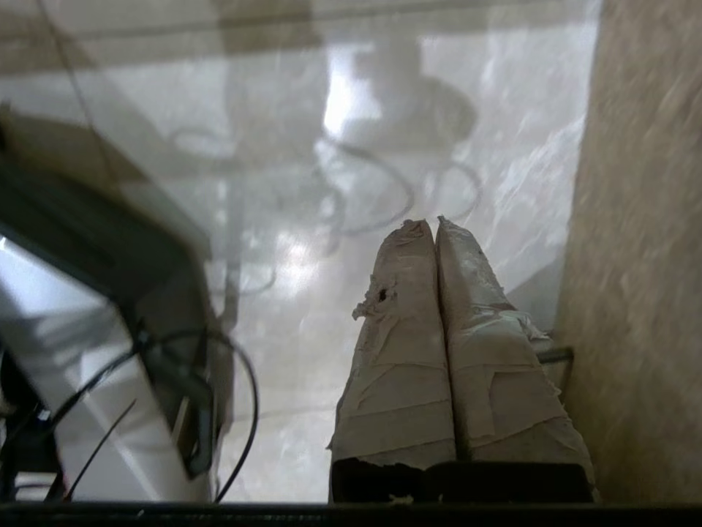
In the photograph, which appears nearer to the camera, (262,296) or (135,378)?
(135,378)

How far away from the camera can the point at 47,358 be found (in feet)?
1.36

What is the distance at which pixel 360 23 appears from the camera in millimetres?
441

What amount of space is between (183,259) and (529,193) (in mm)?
416

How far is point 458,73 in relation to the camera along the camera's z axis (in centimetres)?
47.3

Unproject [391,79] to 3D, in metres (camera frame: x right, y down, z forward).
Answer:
(0.042, -0.186, 0.473)

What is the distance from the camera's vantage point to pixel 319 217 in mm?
556

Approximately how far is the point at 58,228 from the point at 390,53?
0.33 meters

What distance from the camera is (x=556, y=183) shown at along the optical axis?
1.831ft

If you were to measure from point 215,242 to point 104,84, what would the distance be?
191 millimetres

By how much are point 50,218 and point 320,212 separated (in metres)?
0.26

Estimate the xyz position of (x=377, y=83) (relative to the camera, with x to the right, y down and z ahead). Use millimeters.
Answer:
(28, -181, 474)

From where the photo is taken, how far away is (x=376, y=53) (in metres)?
0.46

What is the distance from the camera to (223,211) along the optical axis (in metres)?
0.54

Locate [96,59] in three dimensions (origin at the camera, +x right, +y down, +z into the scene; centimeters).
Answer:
(-23.0, -18.6, 45.1)

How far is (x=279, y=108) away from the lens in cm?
48.4

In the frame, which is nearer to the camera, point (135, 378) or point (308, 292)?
point (135, 378)

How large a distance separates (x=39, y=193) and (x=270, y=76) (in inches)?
8.88

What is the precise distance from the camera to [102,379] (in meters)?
0.43

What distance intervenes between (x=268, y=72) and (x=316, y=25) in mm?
64
